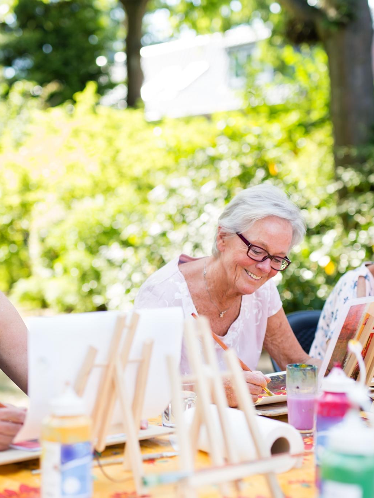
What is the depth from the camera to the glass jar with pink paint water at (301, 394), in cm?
189.0
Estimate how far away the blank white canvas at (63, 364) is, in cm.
142.8
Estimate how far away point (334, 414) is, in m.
1.426
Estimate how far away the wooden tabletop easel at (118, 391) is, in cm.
145.0
